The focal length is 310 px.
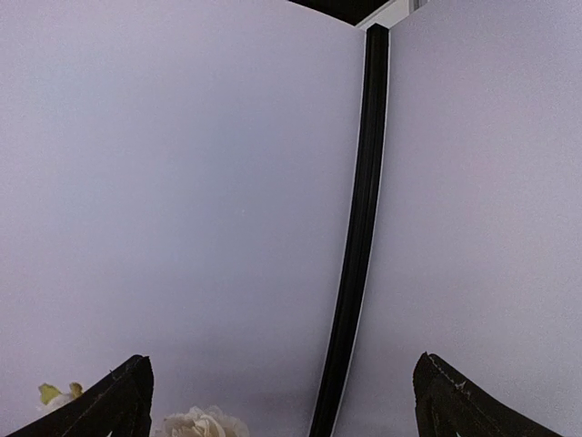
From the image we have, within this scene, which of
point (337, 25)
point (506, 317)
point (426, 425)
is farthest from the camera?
point (337, 25)

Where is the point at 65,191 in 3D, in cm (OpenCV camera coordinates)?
(-28.9, -3.6, 34.5)

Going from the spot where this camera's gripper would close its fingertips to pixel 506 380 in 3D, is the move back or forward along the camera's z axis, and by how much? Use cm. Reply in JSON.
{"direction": "forward", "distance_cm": 13.0}

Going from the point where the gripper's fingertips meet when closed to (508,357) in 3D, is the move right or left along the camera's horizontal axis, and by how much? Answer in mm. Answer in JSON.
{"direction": "right", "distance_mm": 222}

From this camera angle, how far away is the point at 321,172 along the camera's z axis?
0.470 metres

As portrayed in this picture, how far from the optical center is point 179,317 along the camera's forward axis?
16.19 inches

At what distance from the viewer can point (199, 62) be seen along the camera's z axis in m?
0.391

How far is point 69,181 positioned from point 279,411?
0.494 meters

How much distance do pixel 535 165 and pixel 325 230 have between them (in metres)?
0.315

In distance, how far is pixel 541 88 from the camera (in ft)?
0.726

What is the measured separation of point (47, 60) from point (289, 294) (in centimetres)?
50.5

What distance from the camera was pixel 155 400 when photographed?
0.403m

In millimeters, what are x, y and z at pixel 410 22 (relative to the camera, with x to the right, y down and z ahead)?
(215, -330, 422)

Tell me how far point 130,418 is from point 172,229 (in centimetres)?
34.2

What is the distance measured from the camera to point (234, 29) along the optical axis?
0.402 m

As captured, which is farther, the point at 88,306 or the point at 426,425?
the point at 88,306

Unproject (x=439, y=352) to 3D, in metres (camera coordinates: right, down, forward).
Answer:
(0.188, 0.160, 0.318)

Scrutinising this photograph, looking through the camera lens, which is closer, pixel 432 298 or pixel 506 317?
pixel 506 317

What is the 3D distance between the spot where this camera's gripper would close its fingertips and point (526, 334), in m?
0.267

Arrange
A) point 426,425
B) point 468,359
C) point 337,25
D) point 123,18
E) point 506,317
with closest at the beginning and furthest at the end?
point 426,425, point 506,317, point 468,359, point 123,18, point 337,25

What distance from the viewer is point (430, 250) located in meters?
0.364

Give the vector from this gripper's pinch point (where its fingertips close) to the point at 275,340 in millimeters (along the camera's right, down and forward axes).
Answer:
(-11, 138, 371)

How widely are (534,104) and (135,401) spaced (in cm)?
38.2

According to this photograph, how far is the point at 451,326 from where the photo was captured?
310 mm

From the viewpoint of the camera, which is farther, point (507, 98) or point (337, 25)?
point (337, 25)

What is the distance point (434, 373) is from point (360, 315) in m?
0.425

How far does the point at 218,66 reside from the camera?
1.314ft
